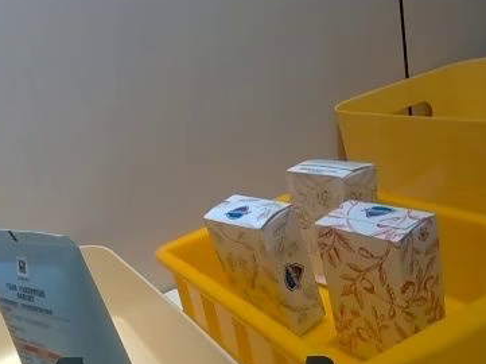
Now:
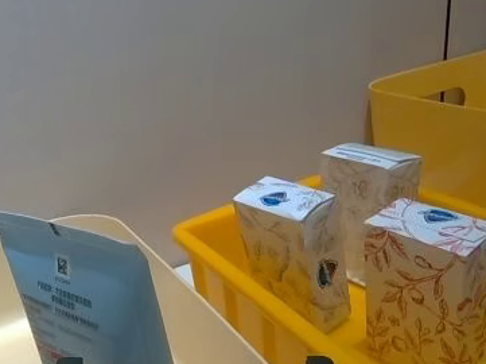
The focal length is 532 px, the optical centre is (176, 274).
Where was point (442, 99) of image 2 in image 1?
[409, 113]
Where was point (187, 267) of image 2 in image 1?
[175, 290]
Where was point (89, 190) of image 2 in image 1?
[81, 224]
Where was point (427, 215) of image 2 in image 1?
[368, 211]
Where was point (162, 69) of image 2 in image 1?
[137, 110]
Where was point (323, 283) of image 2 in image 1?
[292, 286]
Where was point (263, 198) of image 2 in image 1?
[228, 213]
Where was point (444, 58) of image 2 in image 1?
[407, 77]
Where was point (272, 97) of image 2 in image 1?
[244, 127]
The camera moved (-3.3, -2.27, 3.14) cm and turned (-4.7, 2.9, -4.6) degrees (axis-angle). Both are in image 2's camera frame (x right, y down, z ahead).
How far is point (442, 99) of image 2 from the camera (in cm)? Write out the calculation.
In image 1: (409, 113)
Lens distortion: small
With the camera's turn undone = (409, 113) rotated by (4.7, -2.9, 4.6) degrees = (397, 87)
Disparity in x = 397 - 442 = -45 px
Pixels from centre = 397 - 176 = 221 px
Depth = (focal length * move right - pixels from centre * move ahead) / disparity = (532 * (-3.3) - 221 * 3.14) / (-45) = (-1755.6 - 693.94) / (-45) = -2449.54 / (-45) = 54.4 cm
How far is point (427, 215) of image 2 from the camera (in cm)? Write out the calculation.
In image 1: (368, 211)
Lens distortion: small
With the camera's turn undone = (368, 211) rotated by (4.7, -2.9, 4.6) degrees = (346, 182)
Disparity in x = 346 - 427 = -81 px
Pixels from centre = 346 - 176 = 170 px
Depth = (focal length * move right - pixels from centre * move ahead) / disparity = (532 * (-3.3) - 170 * 3.14) / (-81) = (-1755.6 - 533.8) / (-81) = -2289.4 / (-81) = 28.3 cm
